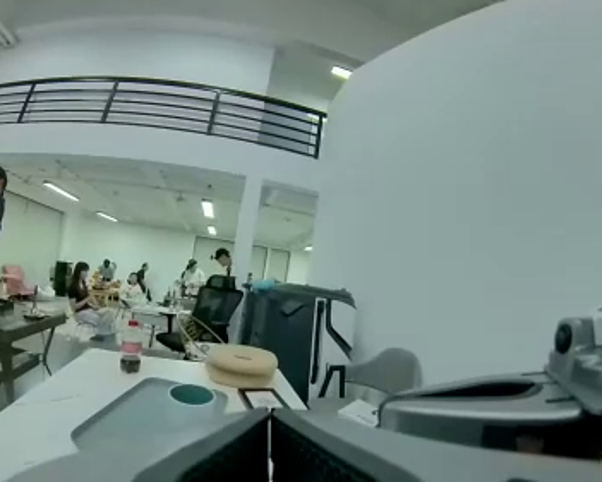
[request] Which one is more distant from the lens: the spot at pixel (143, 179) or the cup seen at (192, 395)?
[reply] Farther: the spot at pixel (143, 179)
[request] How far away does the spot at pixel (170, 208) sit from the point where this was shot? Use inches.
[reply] 201.6 inches from the camera.
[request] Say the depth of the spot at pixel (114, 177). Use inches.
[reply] Approximately 142.7 inches.
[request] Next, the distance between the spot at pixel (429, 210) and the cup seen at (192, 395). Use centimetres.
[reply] ~153.2 centimetres
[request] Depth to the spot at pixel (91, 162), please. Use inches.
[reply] 116.1 inches.
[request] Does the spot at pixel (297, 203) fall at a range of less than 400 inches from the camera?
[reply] Yes
